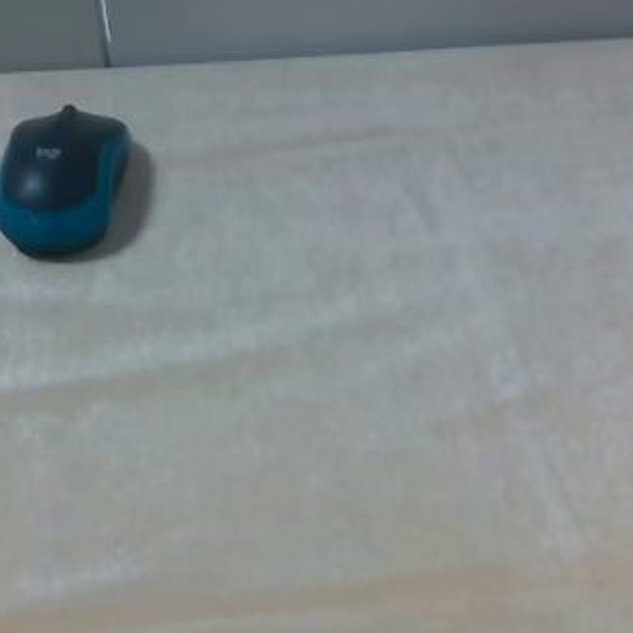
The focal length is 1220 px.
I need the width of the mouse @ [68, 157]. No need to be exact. Roughly 2 inches
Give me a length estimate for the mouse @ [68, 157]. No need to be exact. Roughly 3 inches
